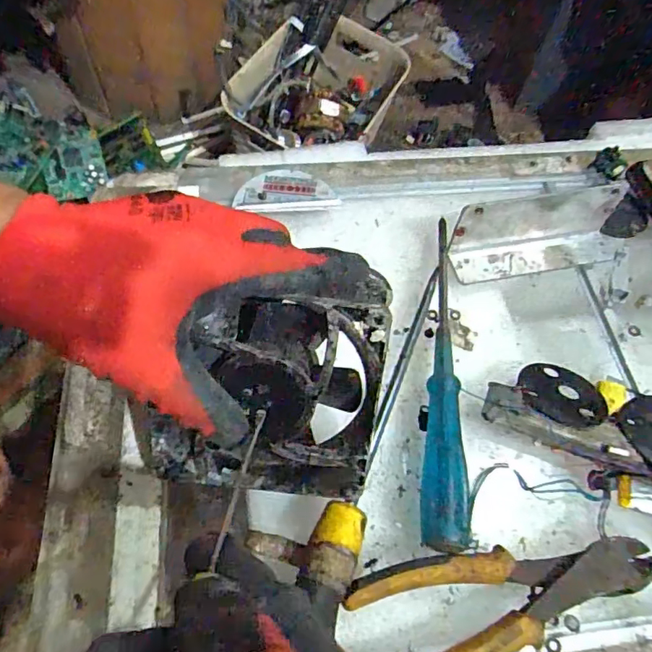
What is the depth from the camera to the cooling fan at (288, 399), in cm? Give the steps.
Edges: (147, 408), (376, 408)
Physical size parallel to the image plane: about 12.1 cm
Size in the image = 376 - 147 = 229 px
Focal length: about 510 px
Depth = focal length * physical size / size in the image = 510 * 12.1 / 229 = 26.9 cm
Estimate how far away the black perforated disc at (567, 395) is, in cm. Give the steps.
Edges: (518, 373), (607, 418)
Physical size parallel to the image plane: about 6.5 cm
Size in the image = sqrt((607 - 518)^2 + (418 - 373)^2) = 100 px
Depth = focal length * physical size / size in the image = 510 * 6.5 / 100 = 33.1 cm
